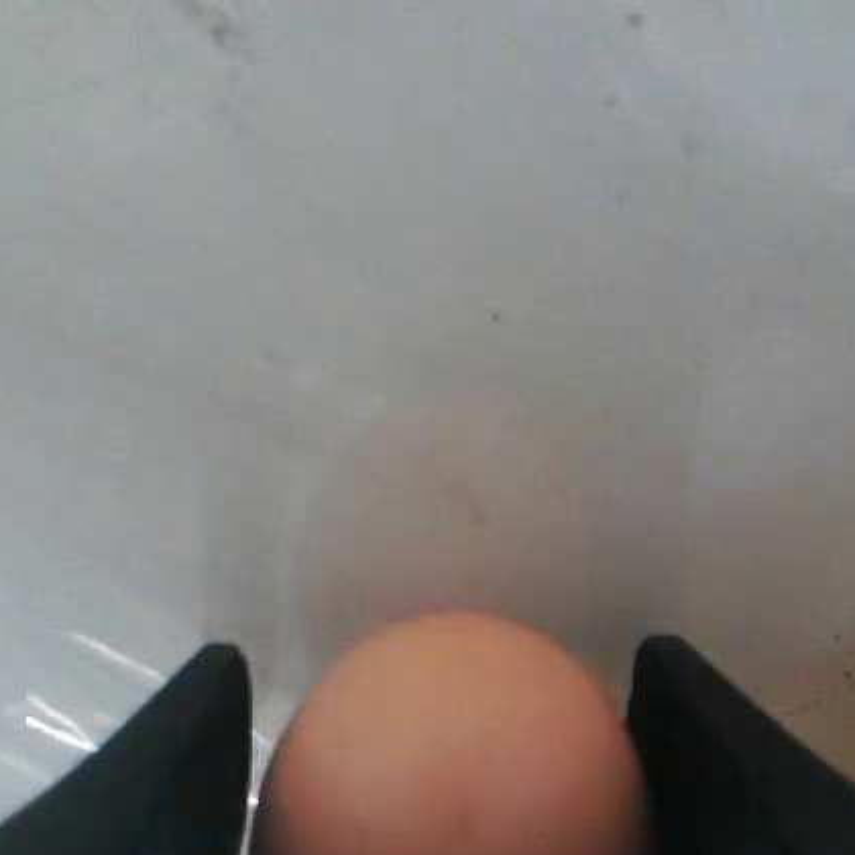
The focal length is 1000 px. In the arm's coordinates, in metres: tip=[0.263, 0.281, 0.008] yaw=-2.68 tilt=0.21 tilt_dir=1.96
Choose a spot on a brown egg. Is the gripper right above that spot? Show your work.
Brown egg: pixel (446, 805)
Going straight down, the gripper lands at: (445, 703)
Gap right in the picture ≈ 0.000 m
Gap up in the picture ≈ 0.013 m, ignoring height (the point only appears below the landing spot because of the viewpoint)
Picture right, in the arm's axes = (cos(yaw), sin(yaw)) = (cos(-2.68), sin(-2.68)) = (-0.895, -0.445)
Picture up, in the arm's axes = (-sin(yaw), cos(yaw)) = (0.445, -0.895)
Move = gap right · picture right + gap up · picture up = 0.000 · (-0.895, -0.445) + 0.013 · (0.445, -0.895) = (0.006, -0.012) m
New position = tip + move = (0.263, 0.281) + (0.006, -0.012) = (0.269, 0.269) m
Distance to move = √(0.006² + (-0.012)²) = 0.013 m
Lined up (within 0.02 m)? 0.013 < 0.02, so yes
